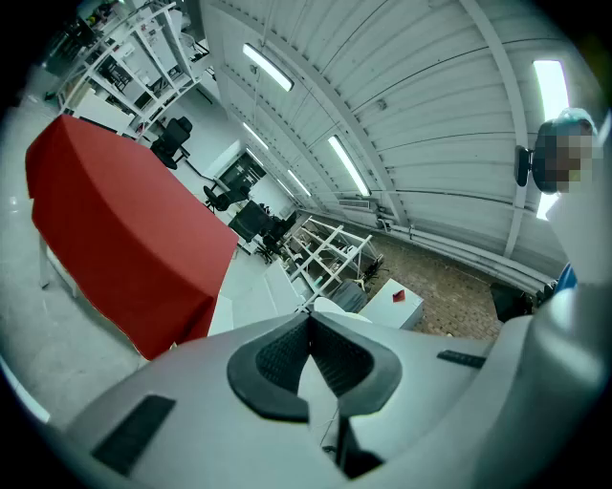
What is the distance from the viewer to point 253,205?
206.3cm

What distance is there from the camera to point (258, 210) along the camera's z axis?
6.901 ft
